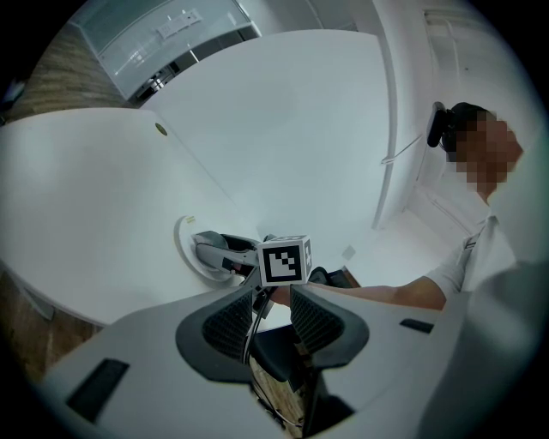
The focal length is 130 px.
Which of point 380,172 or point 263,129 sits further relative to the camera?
point 380,172

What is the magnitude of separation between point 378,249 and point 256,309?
2381 mm

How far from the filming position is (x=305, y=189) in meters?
0.865

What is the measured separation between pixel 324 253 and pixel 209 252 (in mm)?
1729

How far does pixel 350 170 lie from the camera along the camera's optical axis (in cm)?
90.8

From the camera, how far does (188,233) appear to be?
244 millimetres

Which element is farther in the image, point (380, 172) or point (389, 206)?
point (389, 206)

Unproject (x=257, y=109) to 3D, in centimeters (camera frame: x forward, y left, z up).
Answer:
(46.8, 7.7, 49.3)

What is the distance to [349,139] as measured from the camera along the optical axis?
724mm

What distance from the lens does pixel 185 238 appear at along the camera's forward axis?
9.01 inches

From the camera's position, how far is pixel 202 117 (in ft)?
1.337

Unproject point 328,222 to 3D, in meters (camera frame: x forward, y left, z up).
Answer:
(1.240, -0.529, -0.023)

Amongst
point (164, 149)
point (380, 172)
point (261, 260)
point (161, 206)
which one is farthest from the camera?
point (380, 172)

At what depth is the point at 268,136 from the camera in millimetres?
566

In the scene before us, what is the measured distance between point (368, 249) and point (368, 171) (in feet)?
4.775

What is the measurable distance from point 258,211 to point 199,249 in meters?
0.621

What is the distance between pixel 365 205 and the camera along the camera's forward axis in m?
1.344
